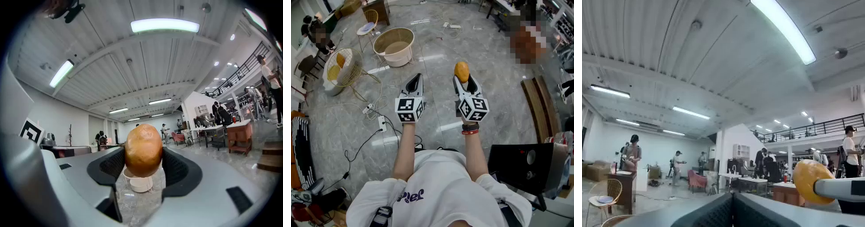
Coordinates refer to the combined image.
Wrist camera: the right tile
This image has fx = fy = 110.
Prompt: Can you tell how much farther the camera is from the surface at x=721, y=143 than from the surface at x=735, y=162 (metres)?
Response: 0.81 m.

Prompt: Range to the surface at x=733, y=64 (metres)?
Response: 2.07 m.

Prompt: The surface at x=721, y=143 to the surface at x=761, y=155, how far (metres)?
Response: 1.97 m.

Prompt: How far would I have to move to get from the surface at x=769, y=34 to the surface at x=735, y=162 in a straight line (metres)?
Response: 3.88 m.

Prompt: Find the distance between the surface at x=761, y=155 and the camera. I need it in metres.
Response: 4.88 m.

